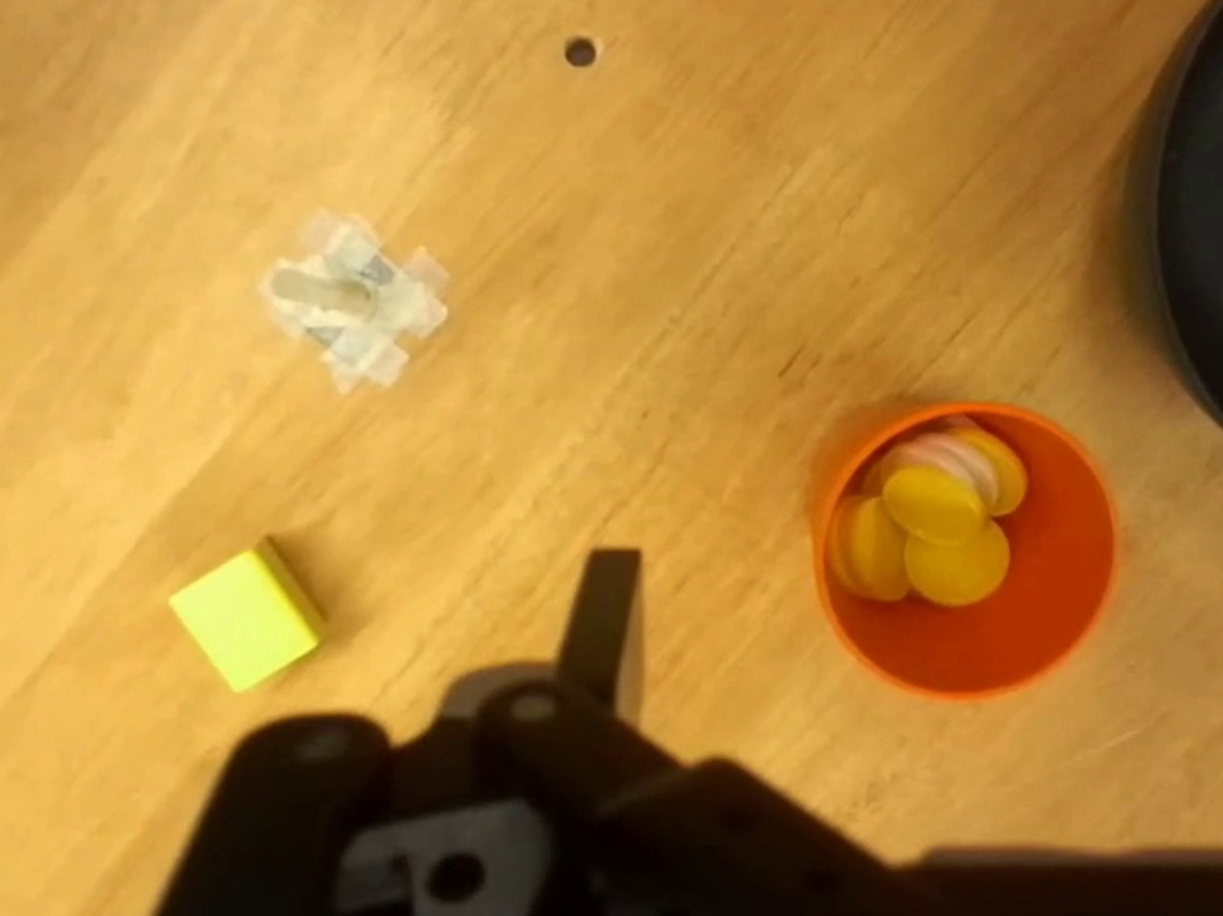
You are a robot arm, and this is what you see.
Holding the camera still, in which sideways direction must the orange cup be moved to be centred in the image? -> left
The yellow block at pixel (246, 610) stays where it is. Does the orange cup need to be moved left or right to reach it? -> left
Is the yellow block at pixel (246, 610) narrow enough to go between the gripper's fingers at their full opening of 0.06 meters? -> yep
